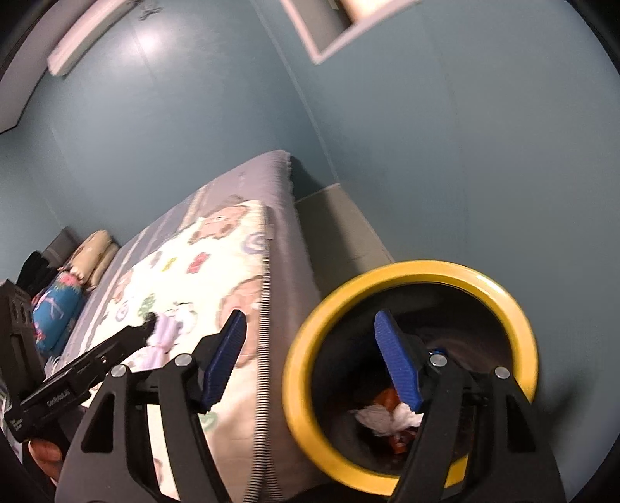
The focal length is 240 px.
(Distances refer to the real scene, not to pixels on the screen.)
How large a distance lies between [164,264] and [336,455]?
769mm

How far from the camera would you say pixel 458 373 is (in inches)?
2.70

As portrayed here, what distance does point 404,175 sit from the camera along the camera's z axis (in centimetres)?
49.9

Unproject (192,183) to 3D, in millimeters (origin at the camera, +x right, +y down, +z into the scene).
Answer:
(-921, -521, 1631)

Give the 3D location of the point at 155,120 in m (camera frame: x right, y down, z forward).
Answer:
(-1.146, -0.960, 1.277)

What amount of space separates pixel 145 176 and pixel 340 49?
176.9cm

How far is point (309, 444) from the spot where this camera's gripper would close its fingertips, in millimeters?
154

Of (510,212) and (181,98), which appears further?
(181,98)

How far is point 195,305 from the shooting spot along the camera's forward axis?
46.5 centimetres

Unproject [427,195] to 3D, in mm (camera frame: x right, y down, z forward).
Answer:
(232, -113, 430)

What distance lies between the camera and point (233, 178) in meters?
1.347

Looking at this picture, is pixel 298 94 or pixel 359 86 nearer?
pixel 359 86

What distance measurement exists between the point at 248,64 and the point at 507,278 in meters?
1.746

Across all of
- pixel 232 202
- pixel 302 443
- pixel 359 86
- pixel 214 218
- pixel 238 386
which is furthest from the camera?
pixel 232 202

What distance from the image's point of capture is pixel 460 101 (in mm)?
198

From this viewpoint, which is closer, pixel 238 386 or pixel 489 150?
pixel 489 150

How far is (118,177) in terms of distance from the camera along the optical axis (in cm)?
143.3

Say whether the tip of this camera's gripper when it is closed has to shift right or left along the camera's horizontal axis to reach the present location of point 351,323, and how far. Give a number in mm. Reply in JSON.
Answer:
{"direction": "right", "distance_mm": 52}

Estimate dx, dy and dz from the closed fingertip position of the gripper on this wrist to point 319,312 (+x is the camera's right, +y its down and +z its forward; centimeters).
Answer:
(0.9, 4.0, 16.3)

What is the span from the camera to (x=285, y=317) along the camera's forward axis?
42.2 centimetres

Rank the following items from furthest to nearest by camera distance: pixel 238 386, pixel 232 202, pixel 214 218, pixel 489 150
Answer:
pixel 232 202, pixel 214 218, pixel 238 386, pixel 489 150

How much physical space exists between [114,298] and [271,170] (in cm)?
99.4

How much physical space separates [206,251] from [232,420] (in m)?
0.477

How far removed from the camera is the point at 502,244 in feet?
0.796

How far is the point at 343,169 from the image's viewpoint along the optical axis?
1.317 metres

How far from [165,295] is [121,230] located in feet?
5.907

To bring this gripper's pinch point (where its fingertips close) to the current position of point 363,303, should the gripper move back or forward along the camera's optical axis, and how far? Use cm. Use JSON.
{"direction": "forward", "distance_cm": 17.5}
